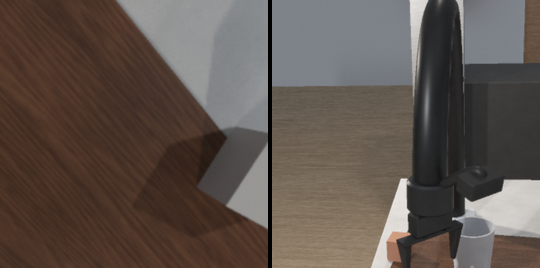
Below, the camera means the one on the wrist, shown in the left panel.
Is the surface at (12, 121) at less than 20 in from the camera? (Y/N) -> Y
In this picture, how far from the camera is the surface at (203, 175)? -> 9.9 in
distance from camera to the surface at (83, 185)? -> 9.3 in
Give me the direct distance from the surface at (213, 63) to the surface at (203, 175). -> 2.4 in
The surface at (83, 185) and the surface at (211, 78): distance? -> 3.6 in
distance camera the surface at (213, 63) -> 9.7 in
